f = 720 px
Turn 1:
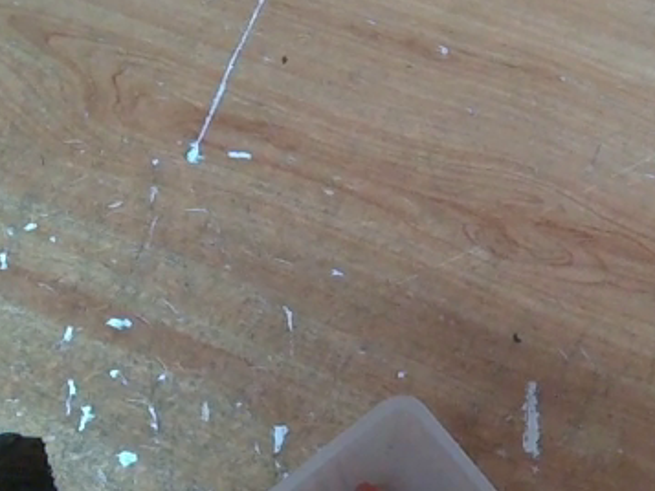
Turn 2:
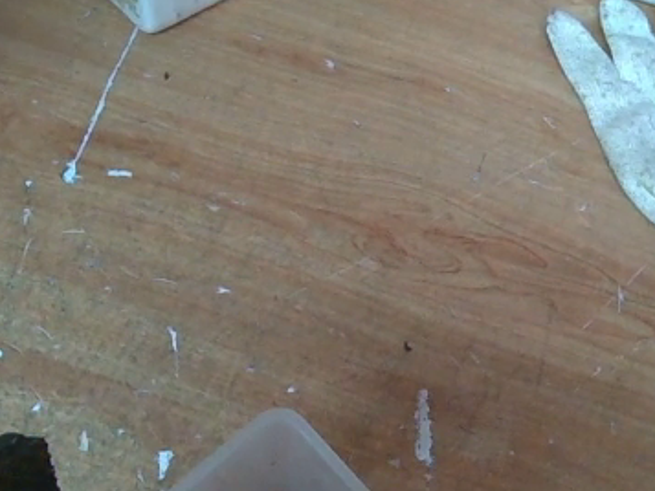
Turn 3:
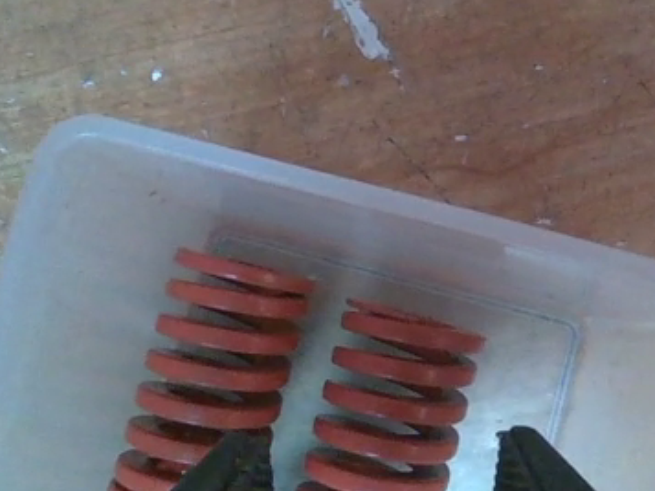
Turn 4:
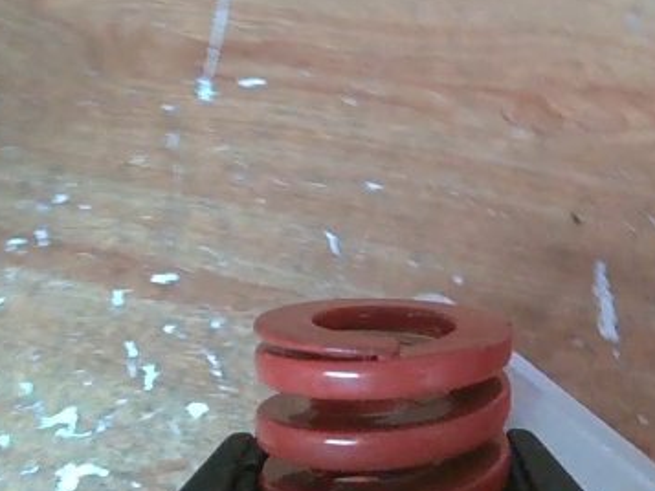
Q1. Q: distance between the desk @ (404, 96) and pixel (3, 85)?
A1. About 16.9 centimeters.

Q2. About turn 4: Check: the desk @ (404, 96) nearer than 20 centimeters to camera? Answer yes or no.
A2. No.

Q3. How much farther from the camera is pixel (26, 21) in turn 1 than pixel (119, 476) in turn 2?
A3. 9.4 centimeters.

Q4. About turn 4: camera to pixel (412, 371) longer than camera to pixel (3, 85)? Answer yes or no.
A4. No.

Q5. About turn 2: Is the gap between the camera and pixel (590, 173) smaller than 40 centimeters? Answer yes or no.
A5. Yes.

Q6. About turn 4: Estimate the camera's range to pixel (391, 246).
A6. About 25.3 centimeters.

